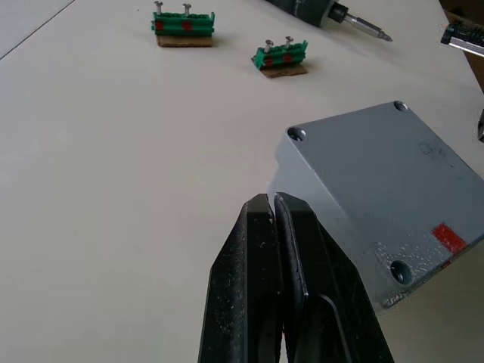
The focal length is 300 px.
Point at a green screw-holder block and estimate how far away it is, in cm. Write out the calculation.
Pixel: (175, 24)
Opposite edges: (151, 24), (213, 24)
Size in the image = 213 - 151 = 62 px
Real size ≈ 4.7 cm
Depth = focal length × real size / size in the image = 300 × 4.7 / 62 = 22.7 cm
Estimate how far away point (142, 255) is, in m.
0.13
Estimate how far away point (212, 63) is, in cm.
22.6
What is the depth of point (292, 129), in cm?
11.3
